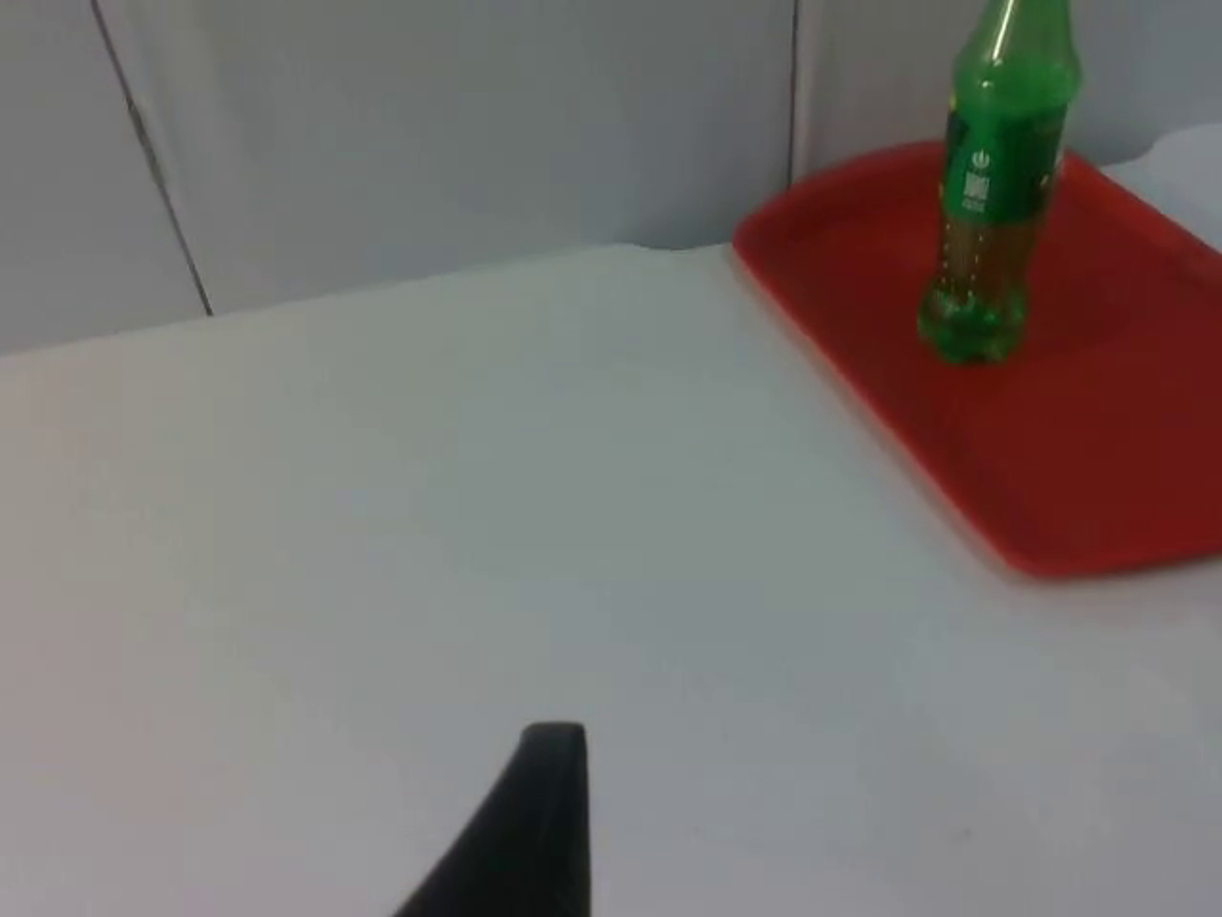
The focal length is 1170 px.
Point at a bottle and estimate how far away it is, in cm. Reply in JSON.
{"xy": [1016, 71], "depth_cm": 55.3}
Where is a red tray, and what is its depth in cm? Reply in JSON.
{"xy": [1075, 449], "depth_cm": 60.4}
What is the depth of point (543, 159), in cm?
73.1
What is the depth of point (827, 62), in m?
0.750
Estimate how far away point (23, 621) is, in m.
0.555
